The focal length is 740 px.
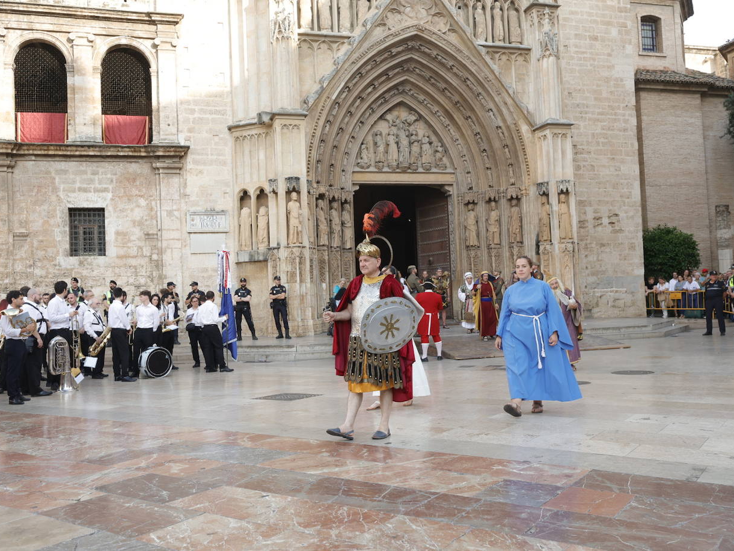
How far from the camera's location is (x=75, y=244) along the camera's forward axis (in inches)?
768

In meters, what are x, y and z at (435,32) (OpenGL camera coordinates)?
(1.96, 6.95, -21.17)

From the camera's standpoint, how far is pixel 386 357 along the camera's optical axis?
661 cm

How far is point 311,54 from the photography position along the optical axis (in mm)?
20199

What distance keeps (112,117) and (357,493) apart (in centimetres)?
1767

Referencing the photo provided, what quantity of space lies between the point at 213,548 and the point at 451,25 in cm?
1983

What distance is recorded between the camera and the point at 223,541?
3.99 metres

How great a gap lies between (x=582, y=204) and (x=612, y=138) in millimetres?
2455

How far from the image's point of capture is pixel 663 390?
9108mm

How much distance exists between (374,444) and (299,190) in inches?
526

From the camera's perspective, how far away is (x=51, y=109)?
2028 centimetres

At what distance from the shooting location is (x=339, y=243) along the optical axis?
823 inches

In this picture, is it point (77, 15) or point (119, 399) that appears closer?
point (119, 399)

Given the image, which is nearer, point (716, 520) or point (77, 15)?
point (716, 520)

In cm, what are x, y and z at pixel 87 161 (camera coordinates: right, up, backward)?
(-744, 303, -1954)

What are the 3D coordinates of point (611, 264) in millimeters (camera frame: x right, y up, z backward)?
(7767, 334, -23614)

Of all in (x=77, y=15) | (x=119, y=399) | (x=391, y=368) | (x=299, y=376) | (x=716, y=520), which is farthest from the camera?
(x=77, y=15)

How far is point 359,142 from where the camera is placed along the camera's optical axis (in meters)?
21.6

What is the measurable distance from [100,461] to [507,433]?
11.6 ft

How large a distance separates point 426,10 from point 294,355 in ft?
36.6

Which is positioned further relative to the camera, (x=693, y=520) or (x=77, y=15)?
(x=77, y=15)

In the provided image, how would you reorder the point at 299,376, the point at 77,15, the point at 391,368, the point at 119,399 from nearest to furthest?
the point at 391,368, the point at 119,399, the point at 299,376, the point at 77,15

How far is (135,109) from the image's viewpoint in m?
20.9
